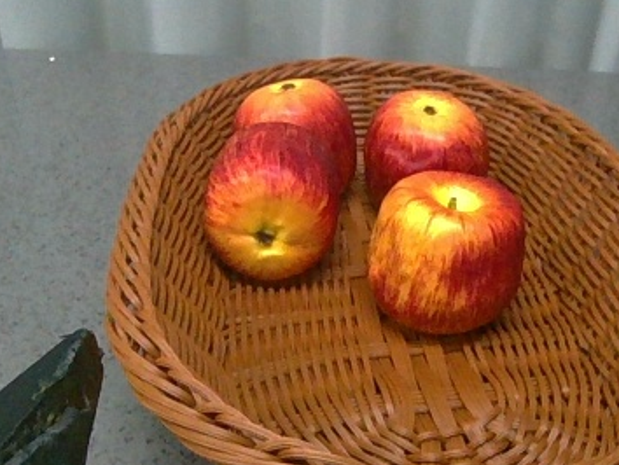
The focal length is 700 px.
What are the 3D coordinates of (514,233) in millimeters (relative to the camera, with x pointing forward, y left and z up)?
(288, -85, 0)

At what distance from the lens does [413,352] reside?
0.30m

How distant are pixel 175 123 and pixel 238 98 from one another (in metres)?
0.06

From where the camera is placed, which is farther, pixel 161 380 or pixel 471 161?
pixel 471 161

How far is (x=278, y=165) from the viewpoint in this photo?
0.32 metres

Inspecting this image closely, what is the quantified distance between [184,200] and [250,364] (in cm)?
8.9

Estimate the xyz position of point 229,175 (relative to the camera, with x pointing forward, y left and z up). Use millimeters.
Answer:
(317, 36, 26)

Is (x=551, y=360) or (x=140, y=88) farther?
(x=140, y=88)

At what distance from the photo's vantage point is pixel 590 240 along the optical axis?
33.9 centimetres

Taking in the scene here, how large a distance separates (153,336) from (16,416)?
0.490 ft

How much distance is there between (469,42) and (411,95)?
0.31 m

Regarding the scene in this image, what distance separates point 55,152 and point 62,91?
0.12 meters

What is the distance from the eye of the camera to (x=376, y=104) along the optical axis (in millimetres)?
458

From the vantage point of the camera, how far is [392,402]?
11.06 inches

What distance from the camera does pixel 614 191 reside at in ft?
1.11

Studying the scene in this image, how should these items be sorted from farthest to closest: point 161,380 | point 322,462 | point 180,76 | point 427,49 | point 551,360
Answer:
point 427,49, point 180,76, point 551,360, point 161,380, point 322,462

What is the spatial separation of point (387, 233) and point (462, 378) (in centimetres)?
6.8

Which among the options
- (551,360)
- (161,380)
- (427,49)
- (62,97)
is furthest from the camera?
(427,49)

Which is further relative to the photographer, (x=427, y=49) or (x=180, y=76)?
(x=427, y=49)

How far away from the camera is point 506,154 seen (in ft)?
1.37

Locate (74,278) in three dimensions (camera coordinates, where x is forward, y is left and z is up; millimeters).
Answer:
(363, 121, -24)

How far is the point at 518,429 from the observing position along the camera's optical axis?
269 mm

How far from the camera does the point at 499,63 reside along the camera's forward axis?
0.67 metres
